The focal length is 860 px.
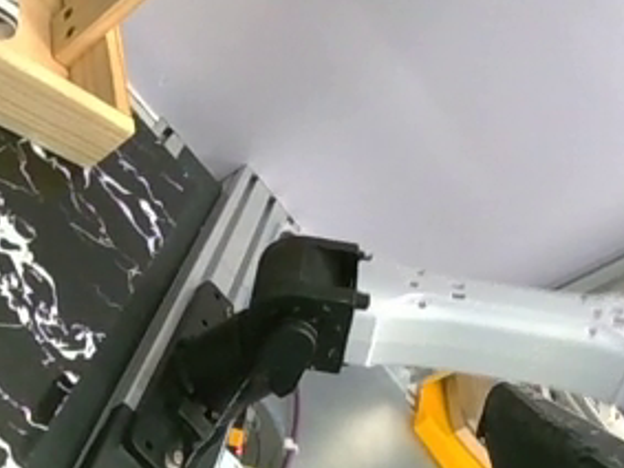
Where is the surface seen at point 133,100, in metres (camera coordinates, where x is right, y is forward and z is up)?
(-0.170, 0.812, 0.126)

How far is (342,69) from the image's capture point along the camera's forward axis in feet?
2.73

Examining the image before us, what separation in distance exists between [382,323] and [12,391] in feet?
0.75

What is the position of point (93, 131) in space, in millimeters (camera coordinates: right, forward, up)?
(-161, 625, 75)

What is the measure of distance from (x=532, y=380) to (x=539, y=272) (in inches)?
14.60

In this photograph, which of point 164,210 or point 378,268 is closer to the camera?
point 378,268

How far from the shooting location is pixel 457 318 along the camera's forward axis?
1.771 ft

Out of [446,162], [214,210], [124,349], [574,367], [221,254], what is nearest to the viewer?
[574,367]

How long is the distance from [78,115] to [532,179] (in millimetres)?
459

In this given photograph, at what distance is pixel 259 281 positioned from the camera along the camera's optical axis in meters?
0.56

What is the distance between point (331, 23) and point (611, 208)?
328 millimetres

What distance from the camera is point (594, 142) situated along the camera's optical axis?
83.4 cm

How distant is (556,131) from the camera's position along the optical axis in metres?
0.83

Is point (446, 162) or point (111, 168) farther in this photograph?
point (446, 162)

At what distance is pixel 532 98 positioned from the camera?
0.82 meters

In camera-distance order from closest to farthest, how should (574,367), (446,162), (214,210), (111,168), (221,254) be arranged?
(574,367) → (111,168) → (221,254) → (214,210) → (446,162)

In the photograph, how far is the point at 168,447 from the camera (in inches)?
21.96

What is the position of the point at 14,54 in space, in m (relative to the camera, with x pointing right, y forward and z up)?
(-0.198, 0.562, 0.119)

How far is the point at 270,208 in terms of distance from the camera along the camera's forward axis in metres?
0.88

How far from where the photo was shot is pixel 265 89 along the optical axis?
85.1cm

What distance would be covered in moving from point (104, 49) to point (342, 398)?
1.250 feet

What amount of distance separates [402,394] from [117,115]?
0.46 meters
